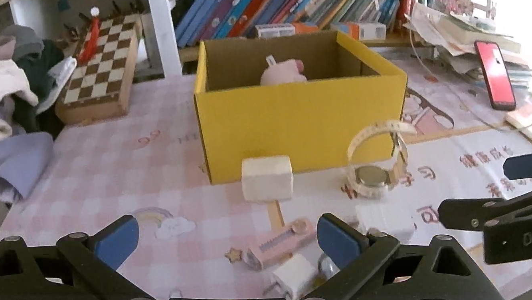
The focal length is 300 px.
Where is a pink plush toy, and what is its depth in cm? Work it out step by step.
Position in the image: (284, 72)
Endpoints: (264, 70), (303, 70)
Apparent size = 303 - 264 = 39 px
Actual size ≈ 6.1 cm
Depth = focal length * actual size / apparent size = 300 * 6.1 / 39 = 46.9 cm
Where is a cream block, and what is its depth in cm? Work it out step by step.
Position in the image: (267, 179)
Endpoints: (241, 181), (292, 177)
Apparent size = sqrt((292 - 241)^2 + (181 - 177)^2) = 51 px
Actual size ≈ 5.4 cm
Depth = focal length * actual size / apparent size = 300 * 5.4 / 51 = 31.8 cm
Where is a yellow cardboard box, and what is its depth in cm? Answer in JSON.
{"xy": [300, 126], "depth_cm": 31.2}
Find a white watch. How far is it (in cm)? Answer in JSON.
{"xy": [376, 170], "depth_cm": 31.6}
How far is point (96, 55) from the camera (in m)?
0.57
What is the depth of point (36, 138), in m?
0.40
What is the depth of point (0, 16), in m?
0.78
